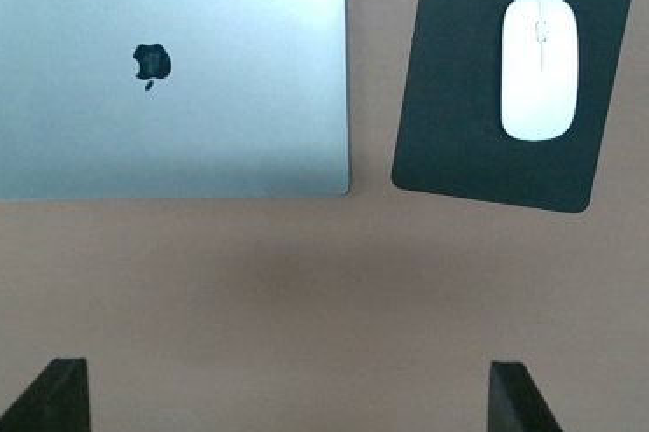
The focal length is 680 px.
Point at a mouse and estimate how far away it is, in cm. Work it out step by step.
Pixel: (539, 21)
Edge pixels: (501, 68), (578, 68)
Size in pixels = 578 - 501 = 77 px
Real size ≈ 5.9 cm
Depth = focal length * real size / size in pixels = 680 * 5.9 / 77 = 52.1 cm
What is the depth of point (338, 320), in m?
0.577
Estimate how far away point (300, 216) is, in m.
0.563
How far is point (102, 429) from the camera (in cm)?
60.3
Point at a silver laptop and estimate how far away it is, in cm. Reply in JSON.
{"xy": [158, 65], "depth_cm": 53.7}
